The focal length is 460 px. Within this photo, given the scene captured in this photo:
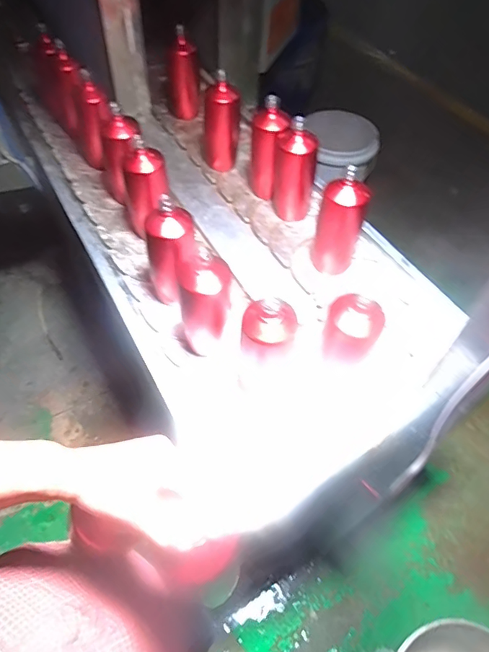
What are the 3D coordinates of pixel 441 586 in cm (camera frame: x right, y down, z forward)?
(52.7, 69.6, 123.1)

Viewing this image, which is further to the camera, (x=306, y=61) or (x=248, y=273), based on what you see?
(x=306, y=61)

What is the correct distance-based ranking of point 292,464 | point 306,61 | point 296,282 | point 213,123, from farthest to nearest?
point 306,61 → point 213,123 → point 296,282 → point 292,464

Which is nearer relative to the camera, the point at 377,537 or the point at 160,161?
the point at 160,161

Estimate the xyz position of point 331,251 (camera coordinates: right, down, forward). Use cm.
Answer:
(16.4, -14.1, 86.8)

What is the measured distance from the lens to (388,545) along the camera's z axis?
1.28 meters

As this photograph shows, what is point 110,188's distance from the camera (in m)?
1.01

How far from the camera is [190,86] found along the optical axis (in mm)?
1161

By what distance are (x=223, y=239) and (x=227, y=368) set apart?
0.28 meters

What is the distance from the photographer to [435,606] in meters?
1.20

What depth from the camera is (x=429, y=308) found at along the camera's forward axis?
0.89 metres

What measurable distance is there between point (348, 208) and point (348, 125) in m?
1.16

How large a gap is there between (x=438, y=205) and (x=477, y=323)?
2.08 meters

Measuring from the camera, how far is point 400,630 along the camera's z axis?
3.776 feet

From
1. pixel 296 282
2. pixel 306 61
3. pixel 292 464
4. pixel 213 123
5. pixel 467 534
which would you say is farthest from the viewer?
pixel 306 61

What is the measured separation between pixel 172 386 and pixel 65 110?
0.75 meters

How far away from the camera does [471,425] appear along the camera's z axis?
150.2cm

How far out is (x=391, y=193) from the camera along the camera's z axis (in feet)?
7.56

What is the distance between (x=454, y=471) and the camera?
140.1 cm

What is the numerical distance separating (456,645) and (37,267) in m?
1.78

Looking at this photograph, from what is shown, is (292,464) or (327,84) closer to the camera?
(292,464)

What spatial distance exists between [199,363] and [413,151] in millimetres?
1871

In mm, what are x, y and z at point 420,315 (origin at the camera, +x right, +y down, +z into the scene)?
(334, -20, 873)
